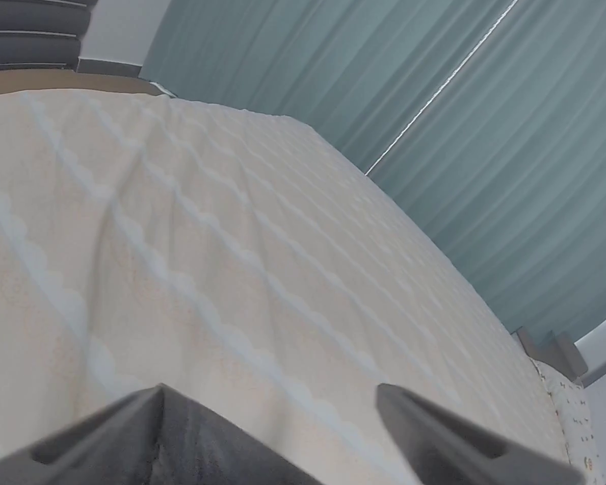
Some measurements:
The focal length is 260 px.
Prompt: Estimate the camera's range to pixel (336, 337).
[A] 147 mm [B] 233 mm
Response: B

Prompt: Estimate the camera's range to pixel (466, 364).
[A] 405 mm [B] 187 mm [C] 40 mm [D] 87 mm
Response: A

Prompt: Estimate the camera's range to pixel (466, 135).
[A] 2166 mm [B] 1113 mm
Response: B

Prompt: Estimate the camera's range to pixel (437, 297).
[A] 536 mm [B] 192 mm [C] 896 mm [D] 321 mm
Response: A

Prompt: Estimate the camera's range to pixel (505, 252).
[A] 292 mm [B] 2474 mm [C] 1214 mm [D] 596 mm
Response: C

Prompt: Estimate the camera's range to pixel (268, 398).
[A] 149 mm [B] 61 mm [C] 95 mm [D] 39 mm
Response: A

